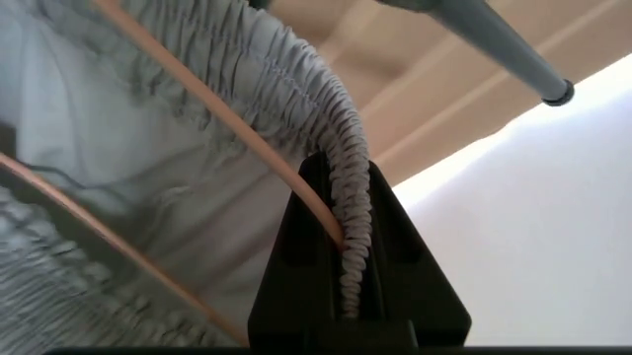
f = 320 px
If I'm looking through this camera, how far away is the point at (415, 148)?
=> 86.5 cm
I want to know how far the point at (468, 120) is from the camera.
=> 77.5 cm
For the log: distance between the point at (578, 108) and the point at (454, 261)?
=> 45.2 cm
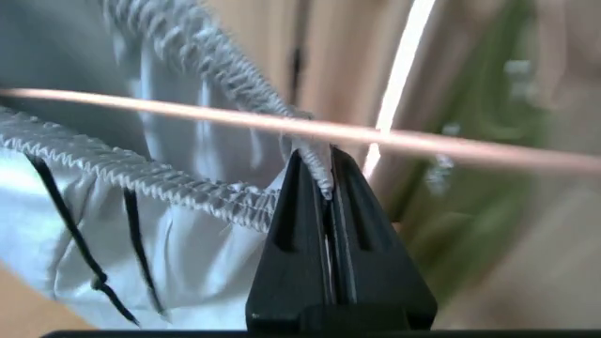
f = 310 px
If I'm looking through this camera, how far away is the point at (506, 43)?
=> 52.5 cm
I want to know how far the point at (37, 320) is from the camera.
=> 98.0 cm
For the log: distance between the point at (516, 23) and the point at (238, 23)?
=> 67.0 cm
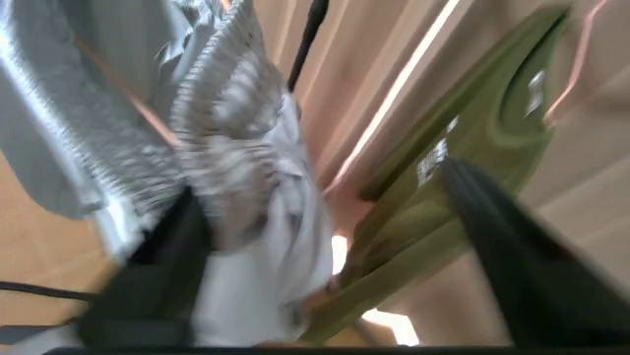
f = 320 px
If I'm looking through this camera, how far away is the point at (446, 84)?
=> 66.5 cm
I want to know how far the point at (574, 101) is from the camera.
=> 53.1 cm
For the log: distance between the point at (574, 101) and the point at (446, 84)?
=> 21.8 cm
